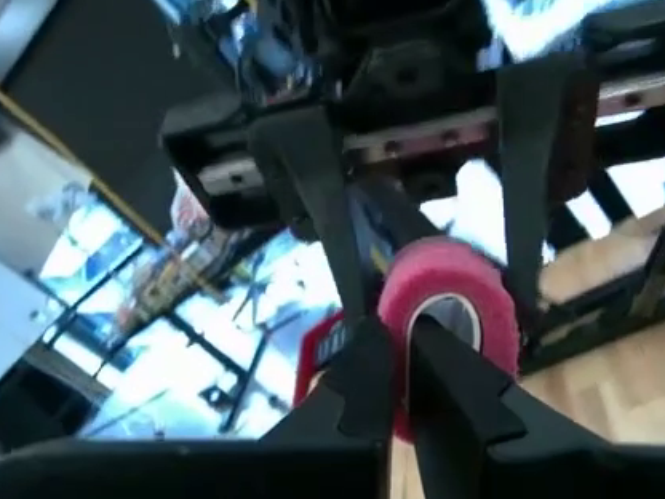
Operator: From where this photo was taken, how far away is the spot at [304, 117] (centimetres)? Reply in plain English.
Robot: The z-distance from the camera to the spot at [304, 117] is 18.6 centimetres.
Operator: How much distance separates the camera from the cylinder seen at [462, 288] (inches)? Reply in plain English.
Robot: Measured from the camera, the cylinder seen at [462, 288] is 4.3 inches away.
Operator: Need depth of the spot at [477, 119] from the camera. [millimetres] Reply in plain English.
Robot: Measured from the camera, the spot at [477, 119] is 185 millimetres away.
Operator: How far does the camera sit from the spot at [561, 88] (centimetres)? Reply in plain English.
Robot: The depth of the spot at [561, 88] is 16.0 centimetres.
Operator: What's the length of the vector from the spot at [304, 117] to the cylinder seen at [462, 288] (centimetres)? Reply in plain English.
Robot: The vector from the spot at [304, 117] to the cylinder seen at [462, 288] has a length of 10.1 centimetres.
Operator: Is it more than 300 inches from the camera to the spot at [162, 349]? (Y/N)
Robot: N.
